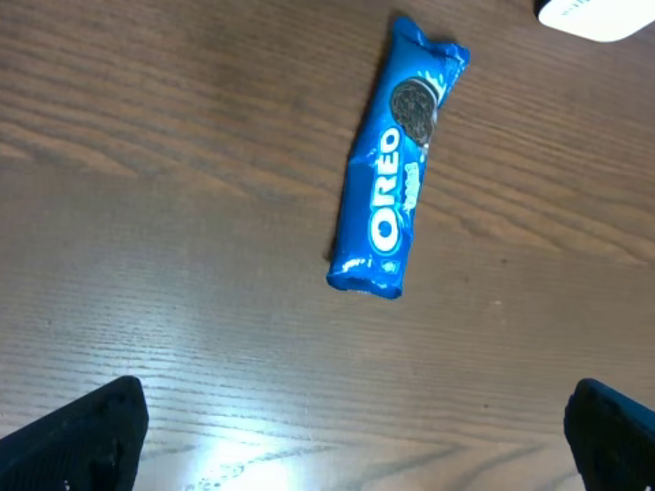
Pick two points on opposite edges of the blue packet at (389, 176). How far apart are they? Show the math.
True size ≈ 18.7 cm
Edge pixels: (356, 289), (429, 41)
Size in the image = √((429 − 356)² + (289 − 41)²) = 259 px
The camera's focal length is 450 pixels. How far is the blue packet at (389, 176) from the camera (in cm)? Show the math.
Distance from the camera = focal length × true size / size in the image = 450 × 18.7 / 259 = 32.5 cm
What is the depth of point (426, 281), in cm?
35.7
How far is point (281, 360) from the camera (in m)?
0.33
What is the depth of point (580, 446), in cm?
9.0
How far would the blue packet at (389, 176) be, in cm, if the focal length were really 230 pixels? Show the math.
Distance from the camera = focal length × true size / size in the image = 230 × 18.7 / 259 = 16.6 cm
